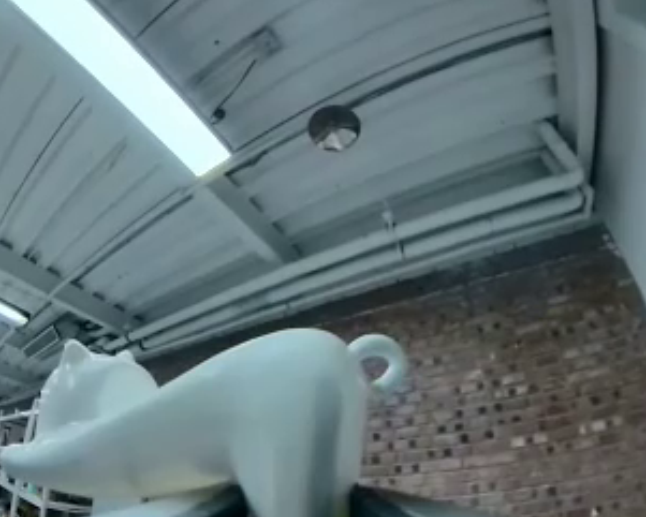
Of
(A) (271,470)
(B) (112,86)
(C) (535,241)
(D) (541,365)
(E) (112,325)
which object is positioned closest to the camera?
(A) (271,470)

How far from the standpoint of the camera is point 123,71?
97.3 cm

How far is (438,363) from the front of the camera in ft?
5.06

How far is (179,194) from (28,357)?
310.3 cm

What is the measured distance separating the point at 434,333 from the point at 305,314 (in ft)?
2.85

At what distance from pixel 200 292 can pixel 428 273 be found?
1.75 metres

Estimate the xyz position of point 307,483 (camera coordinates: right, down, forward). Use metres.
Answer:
(-0.004, 0.065, 0.080)

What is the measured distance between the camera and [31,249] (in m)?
1.99

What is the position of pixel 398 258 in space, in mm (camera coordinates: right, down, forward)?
(395, -5, 1703)

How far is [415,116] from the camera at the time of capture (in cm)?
153.8

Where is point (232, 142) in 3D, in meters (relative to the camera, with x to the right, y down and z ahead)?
(-0.442, -0.592, 1.596)

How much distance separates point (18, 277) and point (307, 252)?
88.86 inches

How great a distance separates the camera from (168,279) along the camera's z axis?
2.43 m

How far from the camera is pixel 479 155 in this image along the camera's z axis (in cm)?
168.0

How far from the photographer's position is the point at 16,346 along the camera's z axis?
283.7 cm

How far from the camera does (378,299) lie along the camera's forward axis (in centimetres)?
194.5

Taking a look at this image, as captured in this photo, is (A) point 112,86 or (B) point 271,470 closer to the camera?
(B) point 271,470

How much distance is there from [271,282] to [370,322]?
2.072 ft

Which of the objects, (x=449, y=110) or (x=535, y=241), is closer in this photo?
(x=449, y=110)

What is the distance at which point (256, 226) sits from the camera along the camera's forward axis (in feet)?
6.16

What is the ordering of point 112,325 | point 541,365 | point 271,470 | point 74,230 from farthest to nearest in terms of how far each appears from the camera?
point 112,325, point 74,230, point 541,365, point 271,470

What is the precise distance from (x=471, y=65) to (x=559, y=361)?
4.518 ft

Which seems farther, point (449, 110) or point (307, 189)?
point (307, 189)
